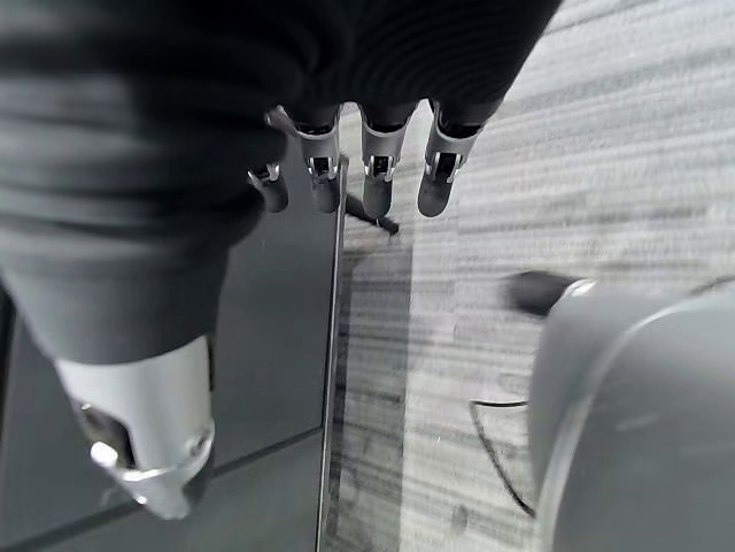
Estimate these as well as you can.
Between pixel (x=381, y=377) and pixel (x=478, y=424), which is further from where the shot was taken? Answer: pixel (x=381, y=377)
From where this photo was taken, how far away is pixel (x=202, y=354) in cm? Answer: 6.9
What's the depth to pixel (x=660, y=322) in cm? Answer: 17.8
Estimate the camera's range to pixel (x=703, y=191). Measure in cm. Answer: 50.7
distance camera pixel (x=414, y=445)
Measure in cm. Answer: 71.2
